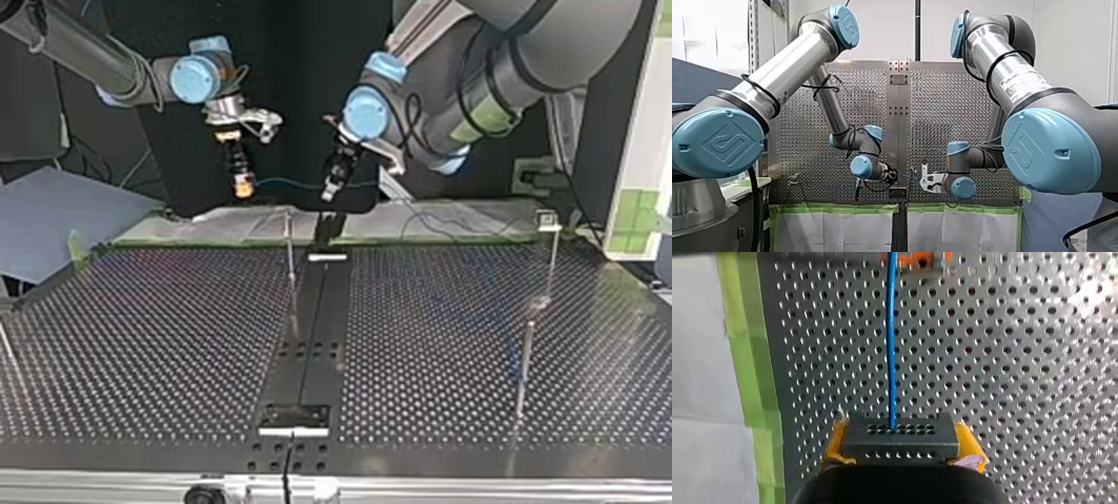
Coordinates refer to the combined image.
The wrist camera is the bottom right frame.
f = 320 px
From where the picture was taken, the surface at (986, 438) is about 37 cm away.
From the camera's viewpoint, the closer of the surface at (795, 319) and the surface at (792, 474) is the surface at (795, 319).
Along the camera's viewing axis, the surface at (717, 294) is 37 cm out.
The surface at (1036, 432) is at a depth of 36 cm.
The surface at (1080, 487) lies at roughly 37 cm from the camera.
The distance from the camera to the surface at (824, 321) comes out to 36 cm.
